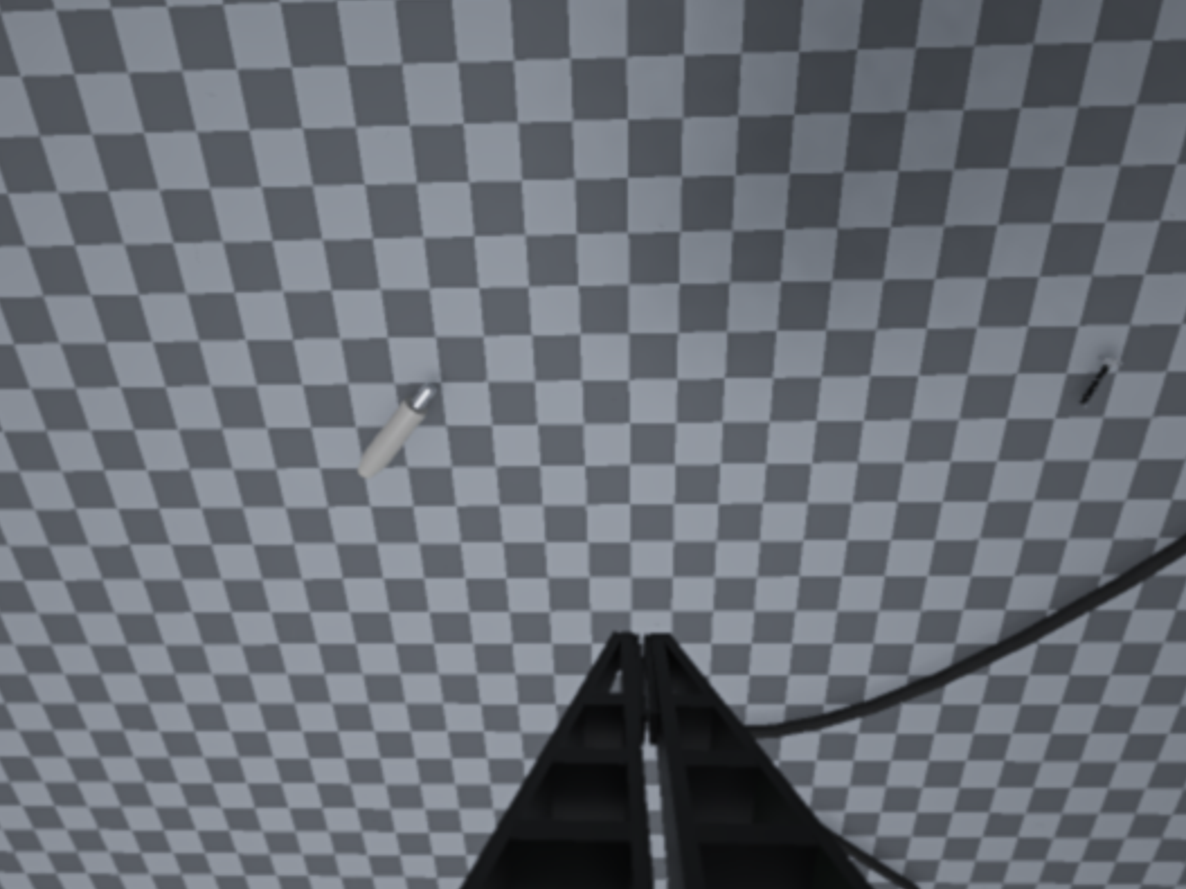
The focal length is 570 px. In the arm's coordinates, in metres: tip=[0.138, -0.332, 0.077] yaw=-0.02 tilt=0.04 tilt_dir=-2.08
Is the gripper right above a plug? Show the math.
Plug: pixel (397, 433)
Spot straight below the gripper: (628, 421)
Error right in the picture ≈ -0.092 m
Error up in the picture ≈ -0.004 m
Picture right, in the arm's axes = (cos(yaw), sin(yaw)) = (cos(-0.02), sin(-0.02)) = (1.000, -0.020)
Picture up, in the arm's axes = (-sin(yaw), cos(yaw)) = (0.020, 1.000)
Move = error right × picture right + error up × picture up = -0.092 × (1.000, -0.020) + (-0.004) × (0.020, 1.000) = (-0.092, -0.002) m
Target = tip + move = (0.138, -0.332) + (-0.092, -0.002) = (0.046, -0.334) m
Length of the move = √((-0.092)² + (-0.002)²) = 0.092 m
Lined up (within 0.02 m)? 0.092 ≥ 0.02, so no
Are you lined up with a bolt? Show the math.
Bolt: pixel (1099, 379)
Spot straight below the gripper: (628, 421)
Error right in the picture ≈ 0.180 m
Error up in the picture ≈ 0.025 m
Picture right, in the arm's axes = (cos(yaw), sin(yaw)) = (cos(-0.02), sin(-0.02)) = (1.000, -0.020)
Picture up, in the arm's axes = (-sin(yaw), cos(yaw)) = (0.020, 1.000)
Move = error right × picture right + error up × picture up = 0.180 × (1.000, -0.020) + 0.025 × (0.020, 1.000) = (0.180, 0.021) m
Target = tip + move = (0.138, -0.332) + (0.180, 0.021) = (0.318, -0.311) m
Length of the move = √(0.180² + 0.021²) = 0.181 m
Lined up (within 0.02 m)? 0.181 ≥ 0.02, so no
